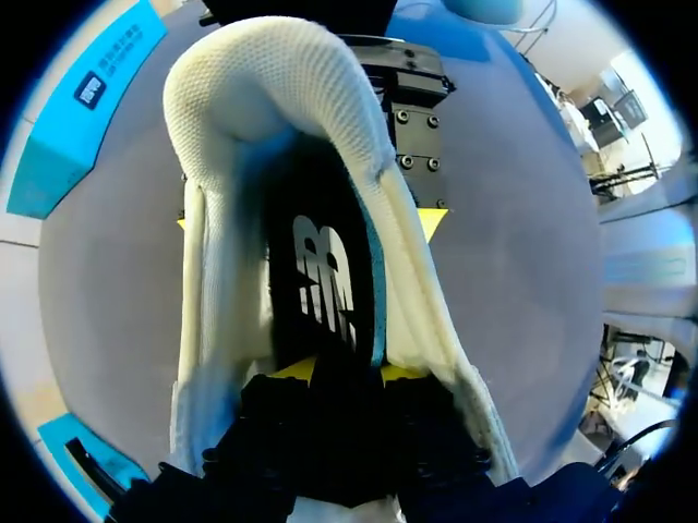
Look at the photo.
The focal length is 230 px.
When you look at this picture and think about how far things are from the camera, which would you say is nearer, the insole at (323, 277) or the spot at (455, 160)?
the insole at (323, 277)
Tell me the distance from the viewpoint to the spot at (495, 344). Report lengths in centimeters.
about 14.1 cm
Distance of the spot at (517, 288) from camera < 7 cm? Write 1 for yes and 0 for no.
0
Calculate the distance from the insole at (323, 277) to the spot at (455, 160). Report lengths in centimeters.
about 13.2 cm
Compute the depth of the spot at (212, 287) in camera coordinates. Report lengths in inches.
about 2.4 in
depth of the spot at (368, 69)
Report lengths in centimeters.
about 6.7 cm
